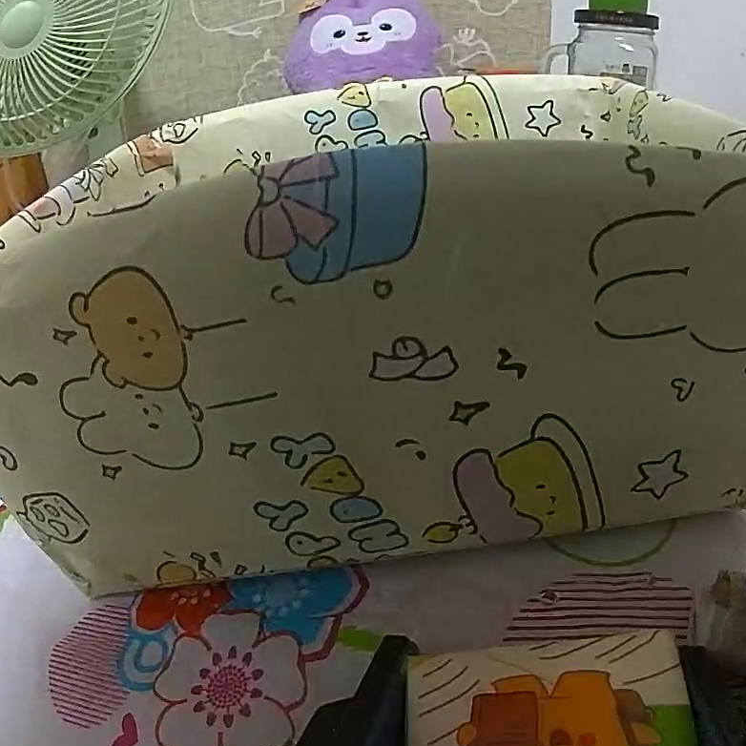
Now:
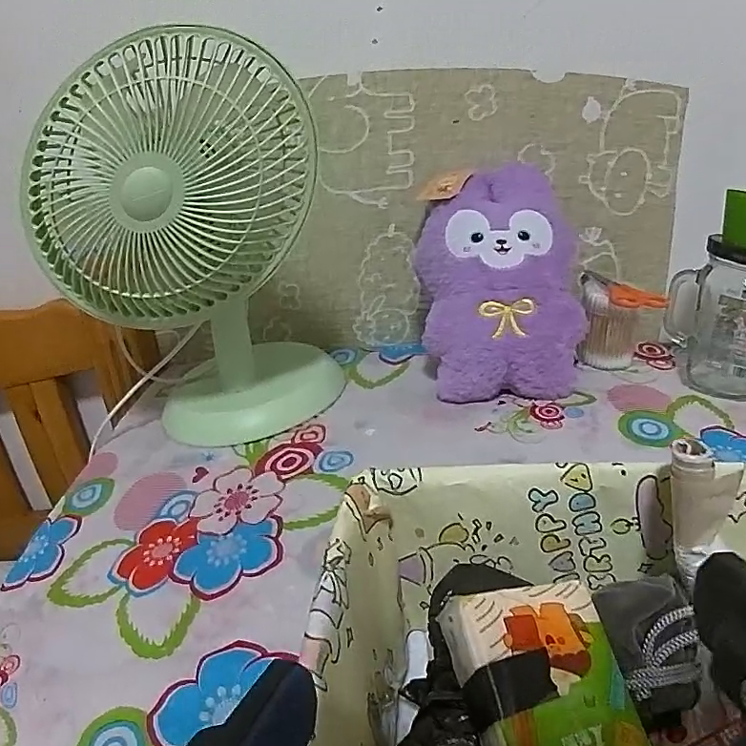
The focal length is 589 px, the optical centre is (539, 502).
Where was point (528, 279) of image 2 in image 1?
[386, 60]
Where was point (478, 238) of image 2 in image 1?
[340, 34]
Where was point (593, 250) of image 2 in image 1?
[468, 50]
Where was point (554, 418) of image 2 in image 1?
hidden
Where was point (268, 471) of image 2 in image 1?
hidden
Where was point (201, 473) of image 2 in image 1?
hidden
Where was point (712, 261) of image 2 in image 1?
[580, 31]
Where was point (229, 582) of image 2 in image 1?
hidden
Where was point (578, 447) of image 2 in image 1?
hidden
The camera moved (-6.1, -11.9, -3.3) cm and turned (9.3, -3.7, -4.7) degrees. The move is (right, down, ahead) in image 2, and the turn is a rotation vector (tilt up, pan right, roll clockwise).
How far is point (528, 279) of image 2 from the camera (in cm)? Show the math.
In image 1: (386, 60)
Lens distortion: too large to triangulate
Depth ≈ 46.1 cm
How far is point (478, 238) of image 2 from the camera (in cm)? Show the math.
In image 1: (340, 34)
Lens distortion: too large to triangulate
Depth ≈ 45.9 cm
